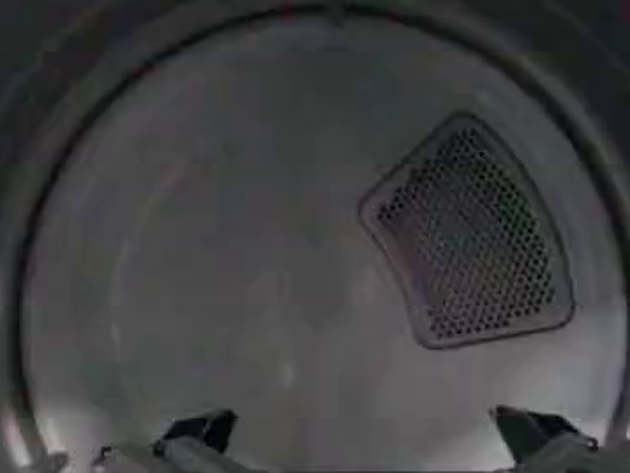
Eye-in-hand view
If you stretched a string from the drum @ (225, 281) straight to the perforated vent @ (472, 232), how long would it be, in cm? Tell me briefly.
Answer: Roughly 23.3 cm.
What is the distance between the camera and the surface at (350, 232), in cm? Tell me briefly.
Answer: Maybe 54.3 cm.
What's the distance to the drum @ (225, 281) from the camera position, in cm? Tell me briefly.
Answer: About 54.7 cm from the camera.
Need depth of the perforated vent @ (472, 232) from the camera. [cm] Tell me briefly.
Answer: I'd estimate 52.9 cm.
How far apart, point to point, are the surface at (604, 255) and the surface at (265, 367), in cm? Tell me briefly.
Answer: About 32.3 cm, straight-line.
Does the surface at (265, 367) lie beyond 20 cm of the camera? Answer yes or no.
Answer: yes
Measure how far the surface at (629, 145) and the surface at (223, 154) are from each other. [cm] Tell me briefly.
Answer: I'd say 35.2 cm.
Quick one: depth of the surface at (276, 226), in cm? Tell me briefly.
Answer: Roughly 54.6 cm.
